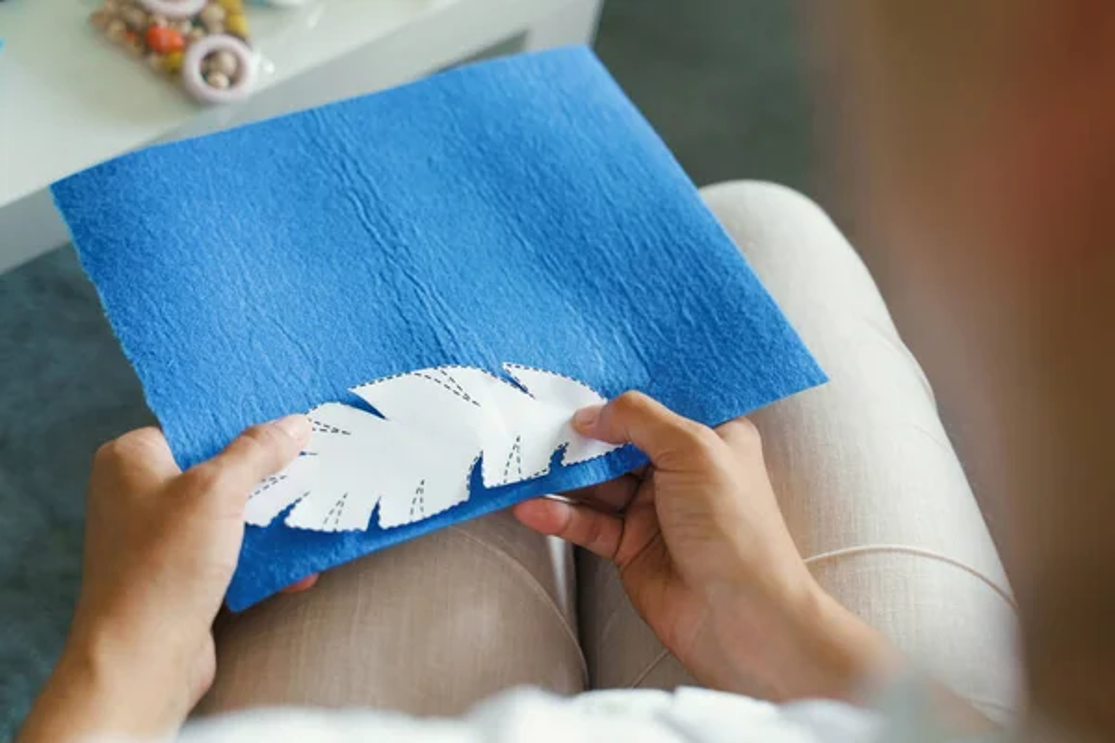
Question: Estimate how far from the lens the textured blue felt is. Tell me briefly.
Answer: Maybe 641 millimeters.

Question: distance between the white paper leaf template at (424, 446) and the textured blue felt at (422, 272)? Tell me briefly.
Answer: Close to 88 millimeters.

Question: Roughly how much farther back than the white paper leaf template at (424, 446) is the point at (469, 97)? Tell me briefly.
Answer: About 107 millimeters further away.

